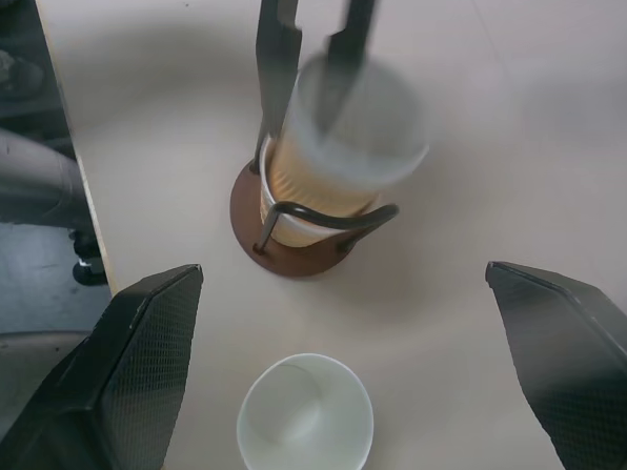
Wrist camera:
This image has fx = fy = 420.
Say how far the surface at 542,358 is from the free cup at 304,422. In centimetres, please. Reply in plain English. The vector from the surface at 542,358 to the free cup at 304,422 has a length of 24.9 centimeters.
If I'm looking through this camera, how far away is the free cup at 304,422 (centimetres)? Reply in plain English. From the viewpoint of this photo, the free cup at 304,422 is 29.6 centimeters away.
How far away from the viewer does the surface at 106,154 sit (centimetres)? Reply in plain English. The distance from the camera to the surface at 106,154 is 31.6 centimeters.
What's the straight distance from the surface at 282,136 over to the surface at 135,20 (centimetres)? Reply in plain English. The surface at 282,136 and the surface at 135,20 are 23.8 centimeters apart.
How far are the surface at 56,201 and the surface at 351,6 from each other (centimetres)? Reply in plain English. The straight-line distance between the surface at 56,201 and the surface at 351,6 is 39.0 centimeters.
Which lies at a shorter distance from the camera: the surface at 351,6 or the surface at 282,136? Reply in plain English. The nearer to the camera, of the surface at 351,6 and the surface at 282,136, is the surface at 351,6.
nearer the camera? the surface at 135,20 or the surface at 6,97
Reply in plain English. Measured from the camera, the closer of the surface at 135,20 and the surface at 6,97 is the surface at 135,20.
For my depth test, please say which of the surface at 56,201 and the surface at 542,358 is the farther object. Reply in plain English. Of the pair the surface at 56,201 and the surface at 542,358, the one farther out is the surface at 56,201.
